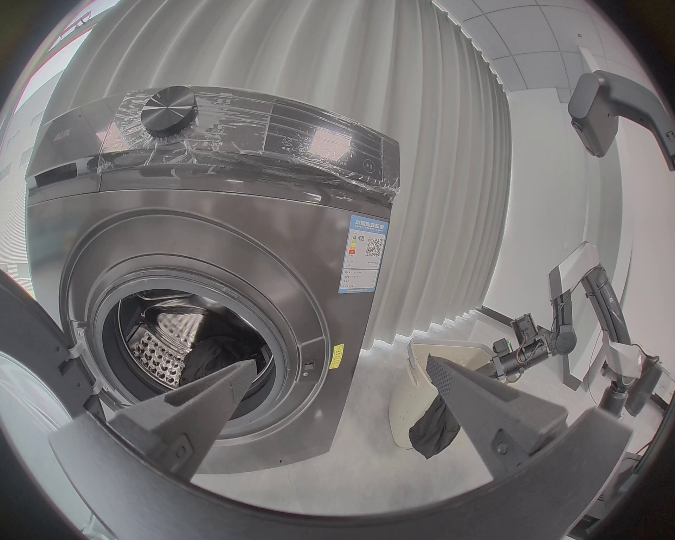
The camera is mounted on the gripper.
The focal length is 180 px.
- For this image, determine the depth of pixel (484, 220).
(1) 51 inches
(2) 111 inches
- (1)
- need distance the drum seen at (190, 344) to pixel (465, 288)
(1) 39 inches
(2) 74 inches
- (2)
- Is the drum seen at (190, 344) further back in the scene than pixel (229, 292)?
(1) Yes
(2) No
- (1)
- Would you say pixel (186, 263) or pixel (223, 349) is farther from the camera?
(1) pixel (223, 349)
(2) pixel (186, 263)
- (1)
- Where along the depth axis is pixel (465, 288), counting from the camera?
(1) 92 inches
(2) 56 inches
(3) 34 inches
- (2)
- Tell me the distance from the camera to pixel (282, 111).
(1) 4 inches
(2) 6 inches
- (2)
- Find the depth of pixel (291, 160).
(1) 4 inches
(2) 7 inches
- (2)
